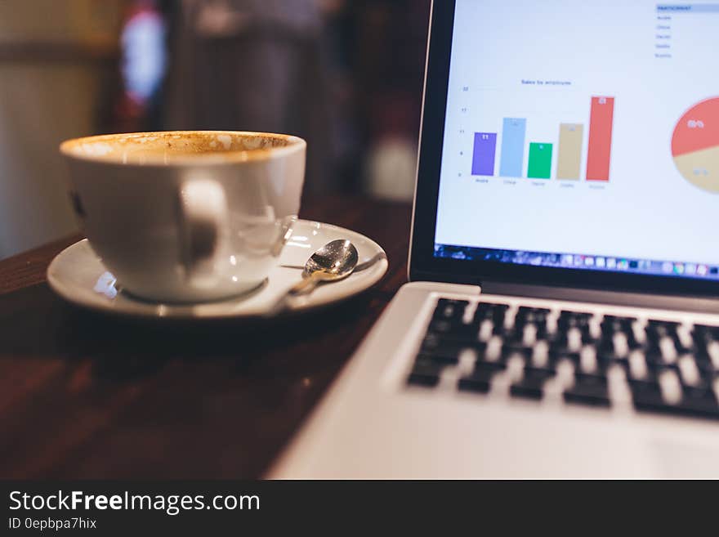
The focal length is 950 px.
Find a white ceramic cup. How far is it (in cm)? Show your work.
Position in the image: (187, 207)
Endpoints: (72, 202), (297, 209)
Span in the image = sqrt((297 - 72)^2 + (209 - 202)^2) = 225 px
Real span: about 9.5 cm
Depth = focal length * real span / span in the image = 950 * 9.5 / 225 = 40.1 cm
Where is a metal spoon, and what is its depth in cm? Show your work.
Position in the image: (320, 271)
Endpoints: (264, 315), (354, 245)
Span in the image = sqrt((354 - 264)^2 + (315 - 245)^2) = 114 px
Real span: about 5.6 cm
Depth = focal length * real span / span in the image = 950 * 5.6 / 114 = 46.7 cm
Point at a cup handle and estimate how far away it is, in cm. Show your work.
Position in the image: (201, 226)
Endpoints: (198, 282), (203, 179)
Span in the image = sqrt((203 - 198)^2 + (282 - 179)^2) = 103 px
Real span: about 4.2 cm
Depth = focal length * real span / span in the image = 950 * 4.2 / 103 = 38.7 cm
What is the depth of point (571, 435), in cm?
34.3
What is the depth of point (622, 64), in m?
0.439
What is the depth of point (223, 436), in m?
0.355
